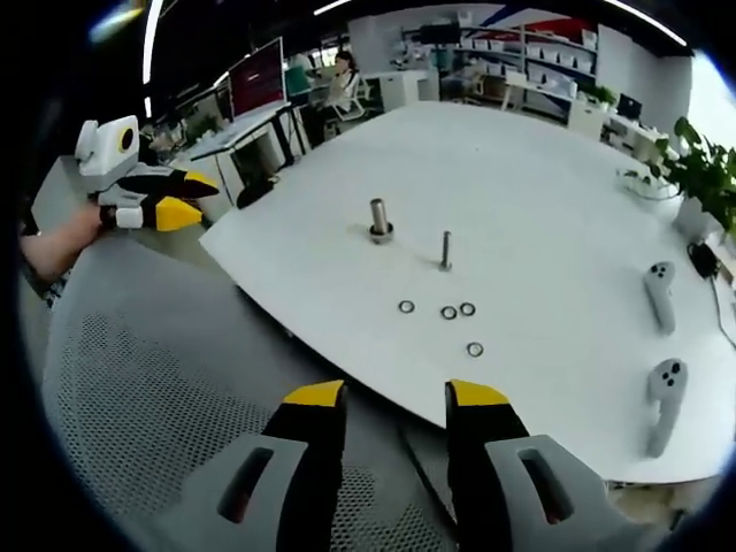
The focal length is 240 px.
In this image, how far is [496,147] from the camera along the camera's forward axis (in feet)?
1.798

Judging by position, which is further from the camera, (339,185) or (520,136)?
(520,136)

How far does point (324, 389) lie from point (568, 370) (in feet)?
0.855

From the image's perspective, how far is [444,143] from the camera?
23.12 inches

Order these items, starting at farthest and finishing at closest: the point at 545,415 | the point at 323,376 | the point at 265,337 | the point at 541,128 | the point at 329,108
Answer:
1. the point at 329,108
2. the point at 541,128
3. the point at 265,337
4. the point at 323,376
5. the point at 545,415

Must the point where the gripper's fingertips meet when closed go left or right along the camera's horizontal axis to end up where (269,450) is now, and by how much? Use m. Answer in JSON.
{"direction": "left", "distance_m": 0.047}

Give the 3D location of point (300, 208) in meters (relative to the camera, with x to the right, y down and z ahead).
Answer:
(-0.176, -0.137, 0.466)

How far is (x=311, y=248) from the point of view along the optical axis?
381 mm

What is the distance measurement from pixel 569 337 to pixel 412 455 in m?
0.221

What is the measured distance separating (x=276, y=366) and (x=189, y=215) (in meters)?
0.198

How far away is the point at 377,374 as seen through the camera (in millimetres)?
241

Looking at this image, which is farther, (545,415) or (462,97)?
(462,97)

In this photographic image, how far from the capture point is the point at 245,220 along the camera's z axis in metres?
0.487

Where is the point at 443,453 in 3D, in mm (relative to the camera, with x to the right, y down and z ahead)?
(53, 168, 180)

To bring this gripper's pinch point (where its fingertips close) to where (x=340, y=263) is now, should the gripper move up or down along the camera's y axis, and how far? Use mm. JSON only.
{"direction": "up", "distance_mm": 72}

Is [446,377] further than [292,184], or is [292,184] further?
[292,184]

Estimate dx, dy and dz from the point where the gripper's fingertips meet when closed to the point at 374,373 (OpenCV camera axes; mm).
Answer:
(-24, 48, 115)

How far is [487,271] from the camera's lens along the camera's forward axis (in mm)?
303

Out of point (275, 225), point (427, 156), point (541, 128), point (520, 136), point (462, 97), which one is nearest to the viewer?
point (275, 225)

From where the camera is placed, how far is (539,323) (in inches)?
9.61

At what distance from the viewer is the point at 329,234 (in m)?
0.397

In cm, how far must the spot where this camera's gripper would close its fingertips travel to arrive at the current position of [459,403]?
5.4

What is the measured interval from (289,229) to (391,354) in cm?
30.9

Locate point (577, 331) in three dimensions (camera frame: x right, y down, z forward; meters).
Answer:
(0.235, 0.070, 0.225)

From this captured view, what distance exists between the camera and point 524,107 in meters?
3.445

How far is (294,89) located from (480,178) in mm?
1960

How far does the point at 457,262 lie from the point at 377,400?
0.663ft
